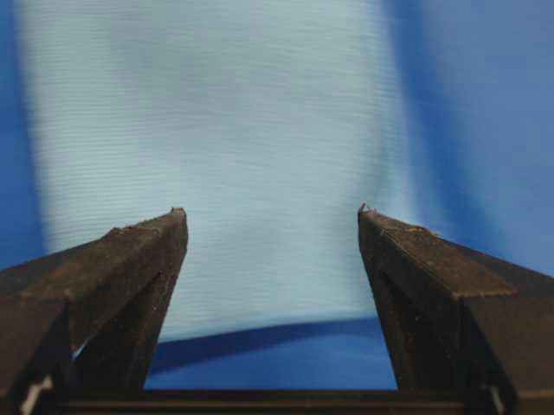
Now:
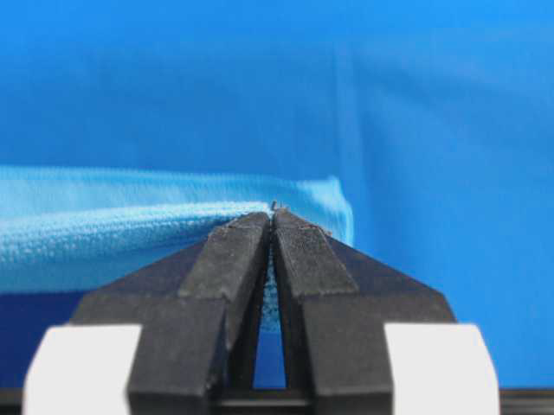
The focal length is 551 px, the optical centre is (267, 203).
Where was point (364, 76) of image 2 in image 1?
out of view
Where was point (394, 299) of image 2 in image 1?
on the gripper
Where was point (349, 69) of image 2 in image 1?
out of view
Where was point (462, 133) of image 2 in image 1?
out of view
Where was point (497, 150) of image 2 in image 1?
out of view
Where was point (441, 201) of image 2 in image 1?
out of view
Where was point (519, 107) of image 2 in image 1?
out of view
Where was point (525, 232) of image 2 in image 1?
out of view
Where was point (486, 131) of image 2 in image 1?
out of view
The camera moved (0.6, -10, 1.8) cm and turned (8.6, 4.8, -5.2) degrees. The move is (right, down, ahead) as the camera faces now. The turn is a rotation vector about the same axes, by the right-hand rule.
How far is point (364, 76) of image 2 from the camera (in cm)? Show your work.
Same point in image 1: out of view, so can't triangulate
Estimated depth ~ 25.2 cm
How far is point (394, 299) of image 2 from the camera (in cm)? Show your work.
Same point in image 1: it moves with the camera, so can't triangulate
Estimated depth ~ 6.8 cm
